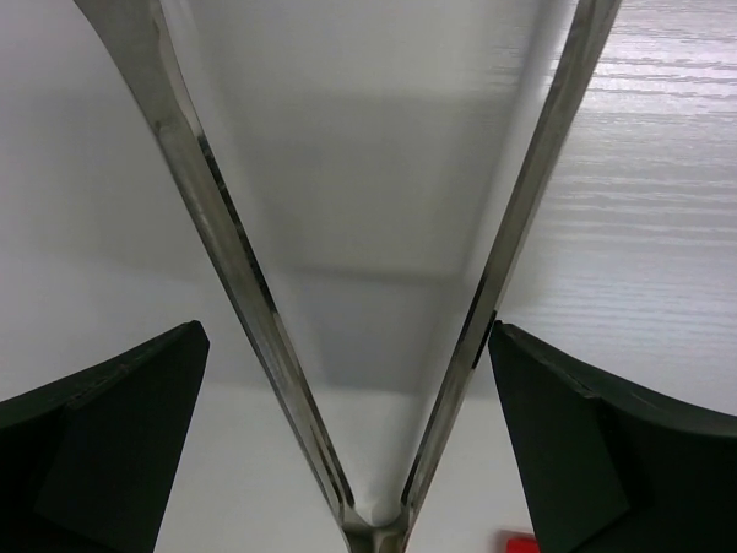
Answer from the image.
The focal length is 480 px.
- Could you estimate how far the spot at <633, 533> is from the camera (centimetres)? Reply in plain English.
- Looking through the camera, the spot at <633, 533> is about 7.3 cm away.
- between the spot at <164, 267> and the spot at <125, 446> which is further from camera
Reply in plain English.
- Ranking the spot at <164, 267> and the spot at <125, 446> by depth, the farther comes out as the spot at <164, 267>.
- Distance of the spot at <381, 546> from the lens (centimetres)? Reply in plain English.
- The spot at <381, 546> sits 20.9 cm from the camera.
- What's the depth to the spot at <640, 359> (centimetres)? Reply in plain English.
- The camera depth at the spot at <640, 359> is 15.4 cm.
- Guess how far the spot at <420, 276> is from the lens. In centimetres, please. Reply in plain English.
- Judging by eye, the spot at <420, 276> is 15.1 cm from the camera.
